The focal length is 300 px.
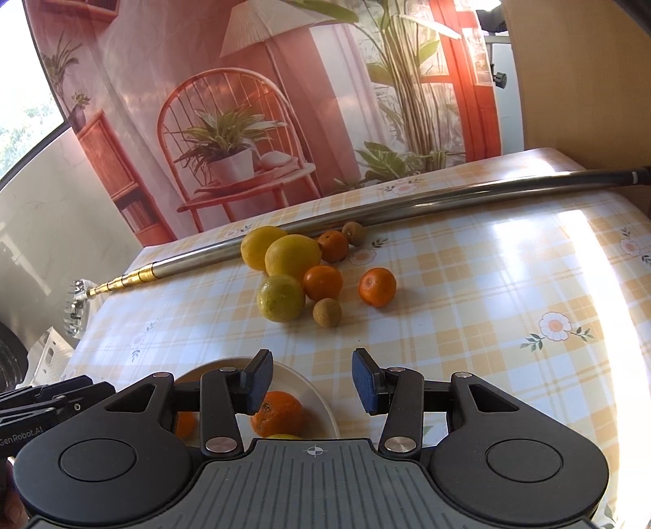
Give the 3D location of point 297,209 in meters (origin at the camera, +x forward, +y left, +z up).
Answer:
(0.506, 0.024, 0.127)

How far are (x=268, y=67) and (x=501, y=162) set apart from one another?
0.550 meters

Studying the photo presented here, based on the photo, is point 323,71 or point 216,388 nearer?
point 216,388

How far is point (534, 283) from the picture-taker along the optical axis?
0.225 m

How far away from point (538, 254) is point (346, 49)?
1.943 ft

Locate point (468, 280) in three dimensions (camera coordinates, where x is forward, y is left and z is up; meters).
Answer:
(0.260, -0.148, 0.004)

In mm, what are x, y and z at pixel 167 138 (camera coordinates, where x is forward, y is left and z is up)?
(733, 414, 421)

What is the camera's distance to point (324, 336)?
0.276 metres

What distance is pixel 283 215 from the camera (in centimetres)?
50.1

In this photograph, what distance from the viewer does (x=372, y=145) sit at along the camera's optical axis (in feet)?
2.276

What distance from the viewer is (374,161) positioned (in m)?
0.724

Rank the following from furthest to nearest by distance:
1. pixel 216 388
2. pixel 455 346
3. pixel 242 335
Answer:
pixel 242 335, pixel 455 346, pixel 216 388

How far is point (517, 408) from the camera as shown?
0.063 m

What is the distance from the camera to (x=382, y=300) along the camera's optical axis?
26.4 cm

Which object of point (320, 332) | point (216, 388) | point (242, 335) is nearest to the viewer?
point (216, 388)

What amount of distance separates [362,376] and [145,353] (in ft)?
1.113

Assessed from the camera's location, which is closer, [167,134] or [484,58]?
[484,58]

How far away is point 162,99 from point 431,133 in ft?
2.332

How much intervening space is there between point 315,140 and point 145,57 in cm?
54.3

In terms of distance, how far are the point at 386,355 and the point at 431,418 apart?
0.069m

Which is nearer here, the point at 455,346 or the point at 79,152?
the point at 455,346

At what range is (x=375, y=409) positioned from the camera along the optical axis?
0.094m

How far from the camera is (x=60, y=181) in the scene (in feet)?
2.980
